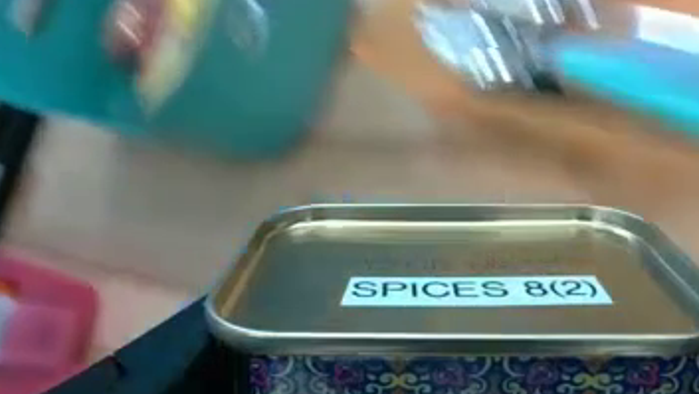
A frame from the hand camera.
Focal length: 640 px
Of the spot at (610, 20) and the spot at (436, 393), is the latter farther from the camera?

No.

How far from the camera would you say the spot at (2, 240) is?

Approx. 0.635m.

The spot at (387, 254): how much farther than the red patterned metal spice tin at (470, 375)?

Approx. 0.023m.

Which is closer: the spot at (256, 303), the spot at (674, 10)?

The spot at (256, 303).

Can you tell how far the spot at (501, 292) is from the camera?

Approx. 0.079m.

